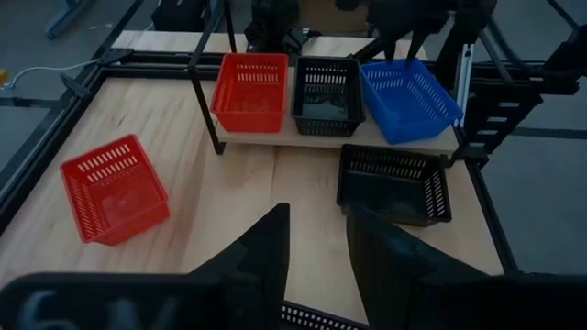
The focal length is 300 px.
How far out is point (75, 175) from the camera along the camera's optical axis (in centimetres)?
45.5

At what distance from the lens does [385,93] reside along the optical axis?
0.556 m

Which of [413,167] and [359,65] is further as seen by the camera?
[359,65]

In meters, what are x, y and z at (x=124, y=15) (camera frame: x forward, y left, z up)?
(2.485, 1.450, 1.294)

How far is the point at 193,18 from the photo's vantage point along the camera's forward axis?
2086mm

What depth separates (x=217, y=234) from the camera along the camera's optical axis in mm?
438

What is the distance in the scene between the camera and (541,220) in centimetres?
138.3

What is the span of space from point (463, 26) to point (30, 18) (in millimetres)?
3301

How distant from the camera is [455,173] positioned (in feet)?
1.676

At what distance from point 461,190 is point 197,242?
429 millimetres

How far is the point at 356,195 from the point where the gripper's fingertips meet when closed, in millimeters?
377

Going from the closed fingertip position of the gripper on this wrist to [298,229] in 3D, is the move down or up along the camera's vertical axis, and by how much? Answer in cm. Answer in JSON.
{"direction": "down", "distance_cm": 7.3}

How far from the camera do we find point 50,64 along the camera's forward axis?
6.903ft

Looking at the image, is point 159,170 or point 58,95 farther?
point 58,95

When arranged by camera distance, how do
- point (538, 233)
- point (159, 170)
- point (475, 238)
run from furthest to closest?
point (538, 233) → point (159, 170) → point (475, 238)

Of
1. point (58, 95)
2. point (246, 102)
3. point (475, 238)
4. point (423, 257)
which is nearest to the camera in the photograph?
point (423, 257)

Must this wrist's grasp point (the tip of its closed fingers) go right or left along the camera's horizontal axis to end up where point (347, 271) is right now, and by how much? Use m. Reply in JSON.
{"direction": "right", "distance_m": 0.061}

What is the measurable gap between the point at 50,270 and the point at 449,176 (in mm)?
621

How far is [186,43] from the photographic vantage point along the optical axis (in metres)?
0.722

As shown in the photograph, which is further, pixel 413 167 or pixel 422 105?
pixel 422 105

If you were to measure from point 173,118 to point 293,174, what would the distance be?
0.880 feet

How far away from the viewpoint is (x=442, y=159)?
46.2 centimetres

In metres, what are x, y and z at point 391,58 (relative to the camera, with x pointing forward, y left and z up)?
(0.435, -0.141, 0.162)

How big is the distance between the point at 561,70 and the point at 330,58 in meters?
0.499

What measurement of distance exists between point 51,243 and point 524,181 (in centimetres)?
187.8

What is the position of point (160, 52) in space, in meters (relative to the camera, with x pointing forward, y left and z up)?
(0.677, 0.311, 0.265)

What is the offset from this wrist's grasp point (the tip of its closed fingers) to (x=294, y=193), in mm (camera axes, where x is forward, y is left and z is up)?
(371, 11, -23)
